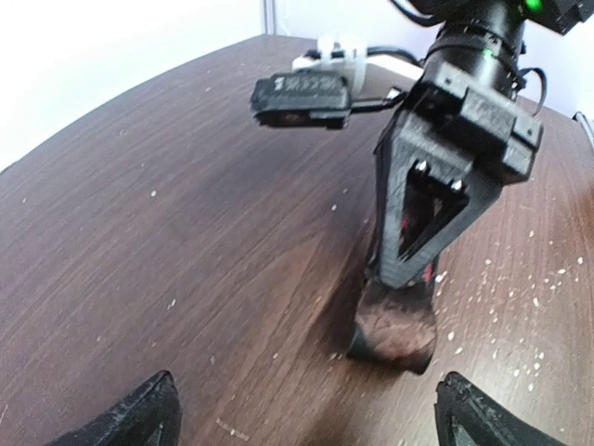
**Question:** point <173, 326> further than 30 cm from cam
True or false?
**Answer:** False

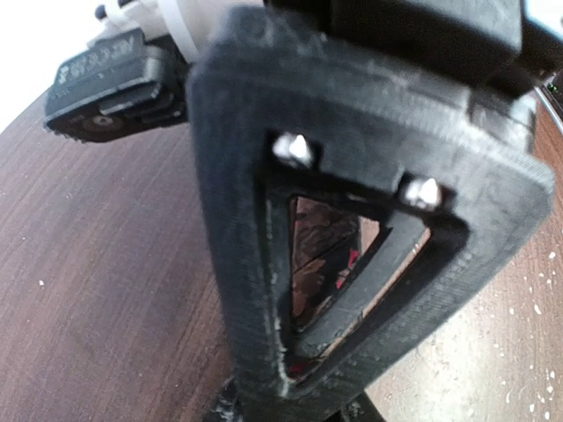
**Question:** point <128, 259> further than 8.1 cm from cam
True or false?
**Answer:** True

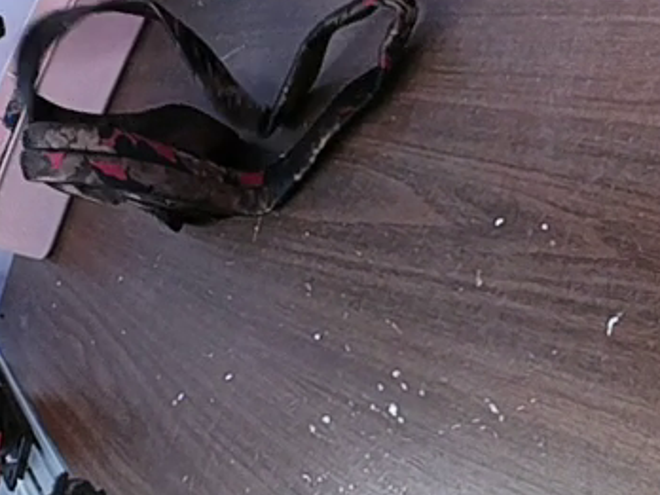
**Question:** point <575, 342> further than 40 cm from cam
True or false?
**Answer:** False

